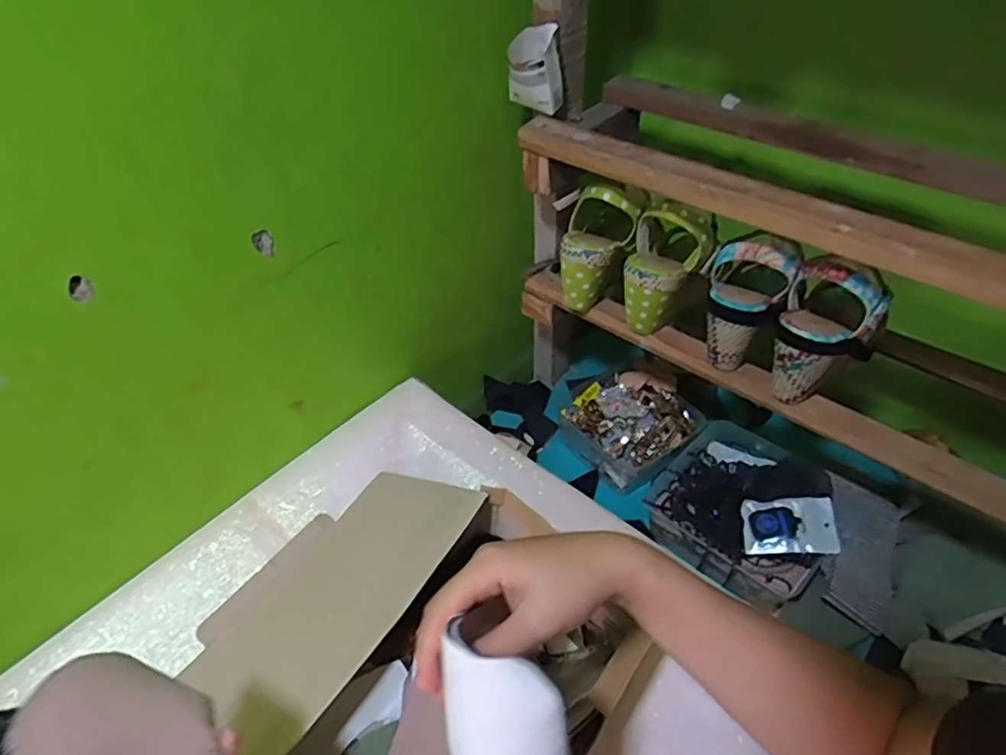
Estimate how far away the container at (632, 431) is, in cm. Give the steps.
Opposite edges: (583, 387), (667, 461)
Real span ≈ 16.1 cm
Span in pixels = sqrt((667 - 583)^2 + (461 - 387)^2) = 112 px
Focal length ≈ 610 px
Distance from the camera = focal length * real span / span in pixels = 610 * 16.1 / 112 = 87.7 cm
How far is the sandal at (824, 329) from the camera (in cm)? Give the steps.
Opposite edges: (854, 261), (791, 405)
Real span ≈ 15.3 cm
Span in pixels = sqrt((854 - 791)^2 + (405 - 261)^2) = 157 px
Distance from the camera = focal length * real span / span in pixels = 610 * 15.3 / 157 = 59.4 cm
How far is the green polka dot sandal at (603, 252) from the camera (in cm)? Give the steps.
Opposite edges: (618, 187), (568, 309)
Real span ≈ 15.1 cm
Span in pixels = sqrt((618 - 568)^2 + (309 - 187)^2) = 132 px
Distance from the camera = focal length * real span / span in pixels = 610 * 15.1 / 132 = 69.8 cm
